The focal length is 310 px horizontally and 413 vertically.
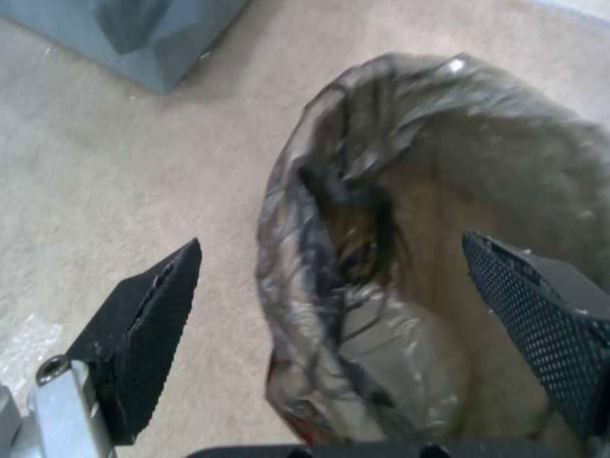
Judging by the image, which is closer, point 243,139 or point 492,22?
point 243,139

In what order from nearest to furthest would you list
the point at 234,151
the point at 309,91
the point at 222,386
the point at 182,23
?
the point at 222,386 → the point at 182,23 → the point at 234,151 → the point at 309,91

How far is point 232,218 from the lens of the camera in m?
0.499

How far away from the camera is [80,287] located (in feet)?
1.341

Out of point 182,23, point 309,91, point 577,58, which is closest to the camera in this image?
point 182,23

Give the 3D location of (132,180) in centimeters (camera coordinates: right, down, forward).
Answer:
(-27.2, -6.5, 49.8)

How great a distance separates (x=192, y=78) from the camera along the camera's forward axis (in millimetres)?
633

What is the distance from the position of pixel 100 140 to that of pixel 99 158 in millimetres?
32

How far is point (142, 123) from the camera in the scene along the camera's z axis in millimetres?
557

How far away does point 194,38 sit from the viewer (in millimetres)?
568

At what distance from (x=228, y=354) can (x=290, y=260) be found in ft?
0.891

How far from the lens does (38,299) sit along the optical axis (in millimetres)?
393

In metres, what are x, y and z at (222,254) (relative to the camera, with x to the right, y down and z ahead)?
(-0.119, 0.023, 0.466)

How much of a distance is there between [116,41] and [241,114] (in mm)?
232

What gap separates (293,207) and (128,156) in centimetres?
45.2

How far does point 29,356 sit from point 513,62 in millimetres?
1120

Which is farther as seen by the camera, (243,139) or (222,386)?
(243,139)

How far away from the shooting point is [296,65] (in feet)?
2.350

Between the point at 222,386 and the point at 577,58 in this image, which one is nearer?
the point at 222,386

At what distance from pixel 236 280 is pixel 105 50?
1.330 ft

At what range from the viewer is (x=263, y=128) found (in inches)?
23.68

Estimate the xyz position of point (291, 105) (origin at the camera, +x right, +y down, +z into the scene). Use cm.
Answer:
(-2.0, -20.1, 65.2)

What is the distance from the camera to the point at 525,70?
821mm
